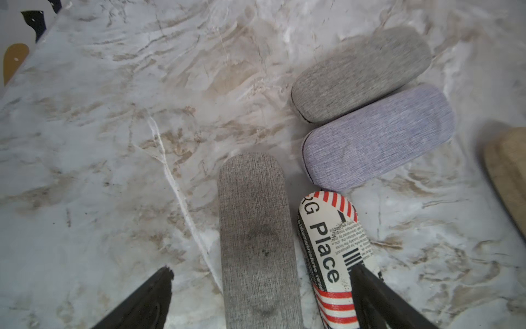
The TCP must translate sideways to align with the newspaper-print case at (330, 250), by 5.5 cm to the right.
Along where the gripper points, the separation between its tips and the grey case at (256, 227) is 5.1 cm.
For the TCP to aim directly at the lilac case at (378, 136), the required in-plane correction is 11.0 cm to the right and 3.8 cm up.
The gripper's remaining advance to be level with the newspaper-print case at (330, 250) is 4.0 cm.
The gripper's remaining advance to be level with the lilac case at (378, 136) is 10.3 cm.
